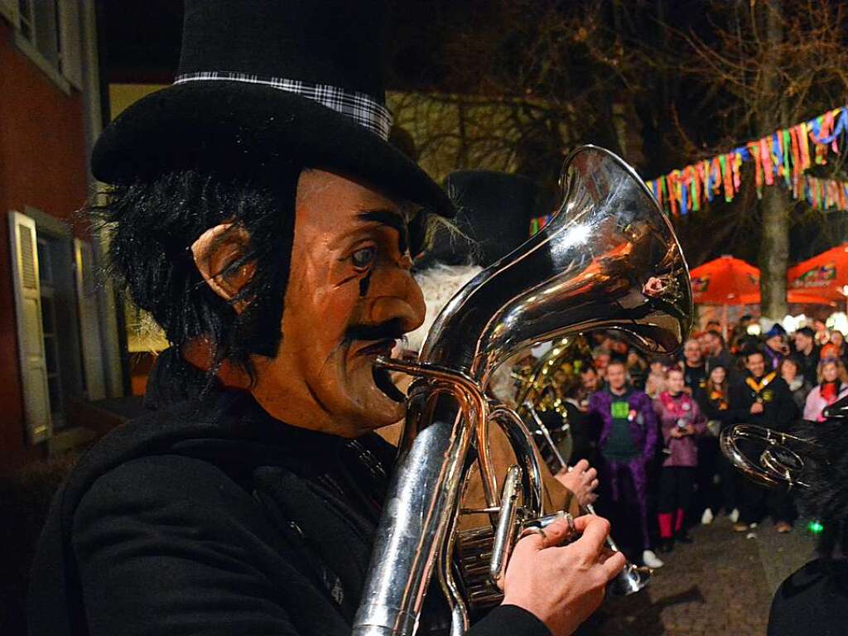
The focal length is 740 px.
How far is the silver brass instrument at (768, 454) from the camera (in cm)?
190.3
